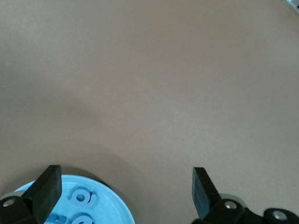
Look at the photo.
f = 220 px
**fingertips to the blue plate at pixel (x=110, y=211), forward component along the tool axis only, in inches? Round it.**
5 inches or so.

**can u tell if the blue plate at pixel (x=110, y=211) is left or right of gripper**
Looks like left.

